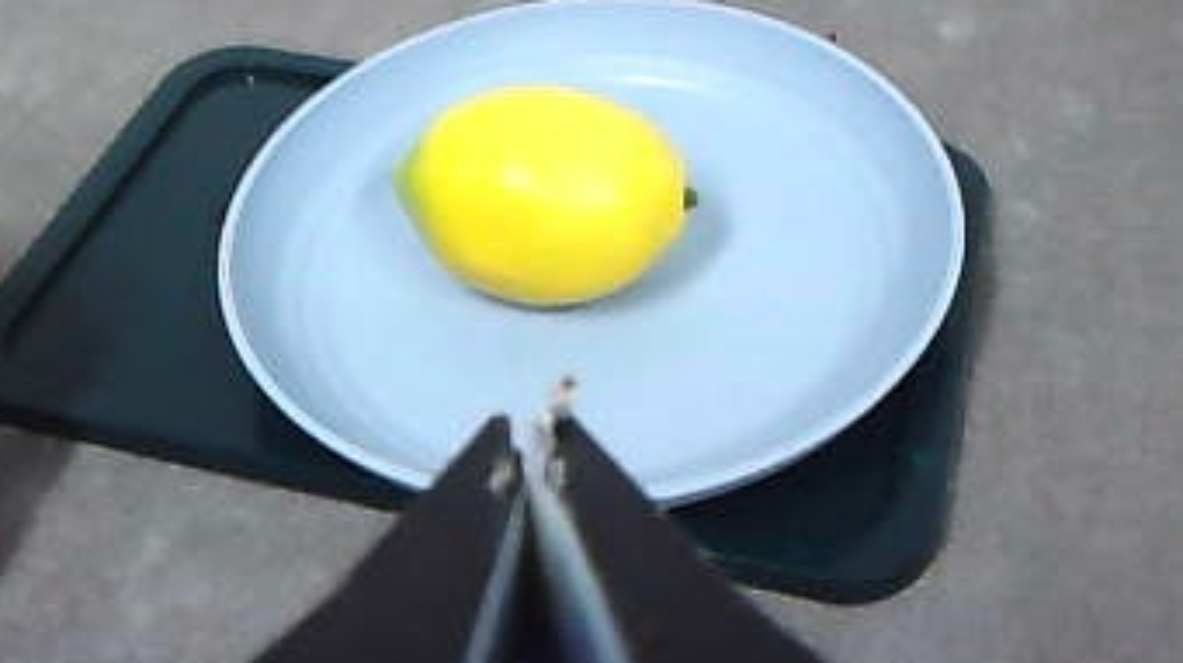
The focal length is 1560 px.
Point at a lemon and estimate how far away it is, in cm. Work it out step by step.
Location: (546, 192)
Edges: (431, 250), (664, 133)
Span in pixels = sqrt((664 - 431)**2 + (250 - 133)**2) = 261 px
True span ~ 6.8 cm
Depth = focal length * true span / span in pixels = 1560 * 6.8 / 261 = 40.6 cm
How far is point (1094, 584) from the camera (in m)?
0.359
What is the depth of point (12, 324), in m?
0.443
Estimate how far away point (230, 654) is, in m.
0.363
